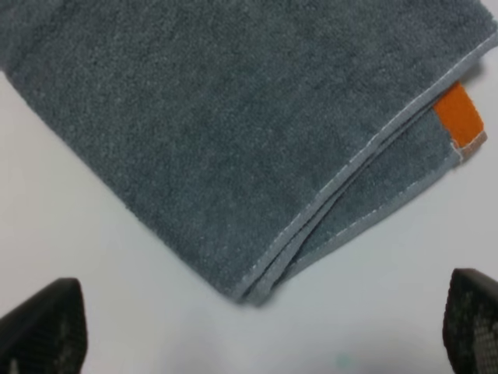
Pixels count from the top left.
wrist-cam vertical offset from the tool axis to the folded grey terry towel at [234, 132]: up by 1.2 cm
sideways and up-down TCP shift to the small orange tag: right by 10.1 cm / up by 1.8 cm
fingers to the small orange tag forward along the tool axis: 13.1 cm
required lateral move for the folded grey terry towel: left
